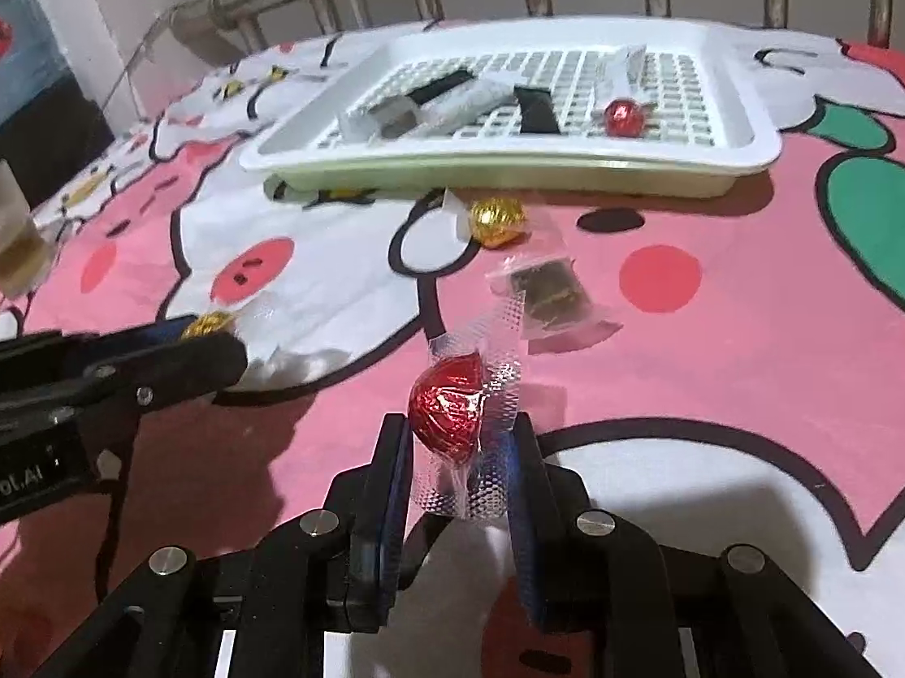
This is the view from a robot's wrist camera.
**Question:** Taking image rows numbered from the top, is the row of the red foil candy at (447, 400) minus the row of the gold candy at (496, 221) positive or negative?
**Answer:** positive

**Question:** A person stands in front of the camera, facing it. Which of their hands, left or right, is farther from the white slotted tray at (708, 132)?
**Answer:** right

